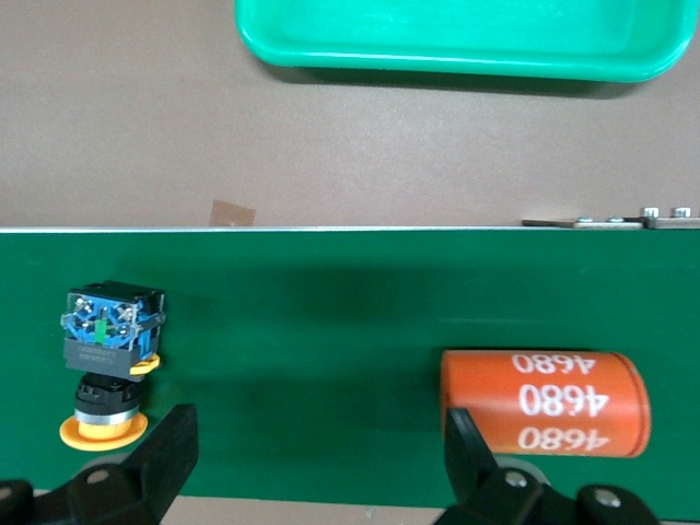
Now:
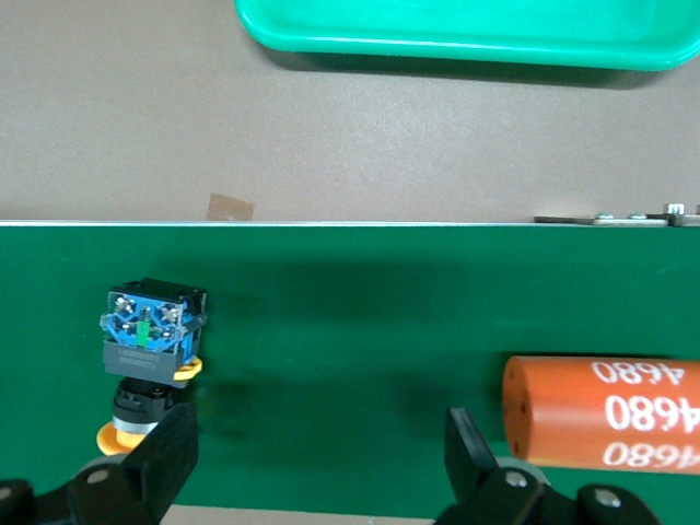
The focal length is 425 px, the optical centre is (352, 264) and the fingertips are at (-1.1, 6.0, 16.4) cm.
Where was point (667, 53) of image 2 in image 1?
[644, 65]
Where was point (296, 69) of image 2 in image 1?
[294, 82]
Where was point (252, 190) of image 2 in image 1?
[252, 197]
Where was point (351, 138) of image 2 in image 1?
[347, 147]
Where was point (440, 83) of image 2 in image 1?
[430, 94]
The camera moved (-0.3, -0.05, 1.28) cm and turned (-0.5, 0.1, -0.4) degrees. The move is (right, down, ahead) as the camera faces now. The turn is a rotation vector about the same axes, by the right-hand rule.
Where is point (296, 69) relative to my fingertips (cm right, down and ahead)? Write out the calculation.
In image 1: (294, 82)
Lens distortion: small
With the camera's turn undone = (294, 82) rotated by (0.5, -0.1, 0.4) degrees = (294, 77)
Parallax in y = 77 - 69 = 8 px, too small to triangulate
Estimated depth ≈ 25.3 cm
Right of the camera = (x - centre x) × depth / focal length = (296 - 352) × 25.3 / 425 = -3.3 cm
Down from the camera = (y - centre y) × depth / focal length = (69 - 264) × 25.3 / 425 = -11.6 cm
From the fingertips = (right, down, depth) - fingertips = (-3.3, -11.6, 25.3) - (-1.1, 6.0, 16.4) = (-2.2, -17.6, 8.9) cm
Would closing now pinch that exact spot? no
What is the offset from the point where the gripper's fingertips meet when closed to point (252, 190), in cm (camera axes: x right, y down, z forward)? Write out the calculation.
In image 1: (252, 197)
Lens distortion: small
With the camera's turn undone = (252, 197) rotated by (0.5, -0.1, 0.4) degrees = (252, 192)
Parallax in y = 192 - 190 = 2 px, too small to triangulate
Estimated depth ≈ 26.6 cm
Right of the camera = (x - centre x) × depth / focal length = (252 - 352) × 26.6 / 425 = -6.3 cm
Down from the camera = (y - centre y) × depth / focal length = (190 - 264) × 26.6 / 425 = -4.6 cm
From the fingertips = (right, down, depth) - fingertips = (-6.3, -4.6, 26.6) - (-1.1, 6.0, 16.4) = (-5.2, -10.6, 10.2) cm
Would closing now pinch that exact spot? no
